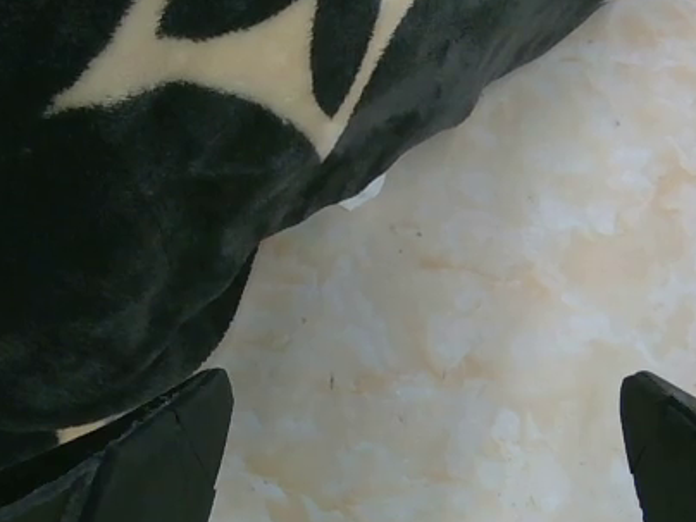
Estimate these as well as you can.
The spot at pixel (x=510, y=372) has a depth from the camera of 13.2 inches.
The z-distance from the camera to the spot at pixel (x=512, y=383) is 13.1 inches.
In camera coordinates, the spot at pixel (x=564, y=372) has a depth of 13.3 inches.
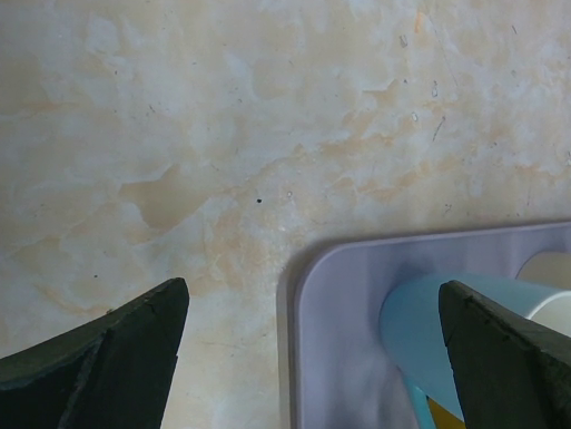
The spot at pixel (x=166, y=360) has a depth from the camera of 5.2 inches.
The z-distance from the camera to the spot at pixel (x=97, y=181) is 8.3 inches.
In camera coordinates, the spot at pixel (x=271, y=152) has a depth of 9.6 inches.
